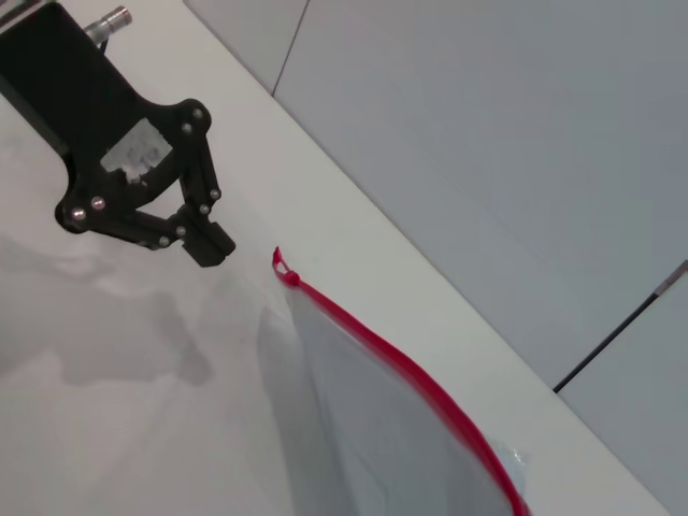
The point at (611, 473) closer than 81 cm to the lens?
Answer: Yes
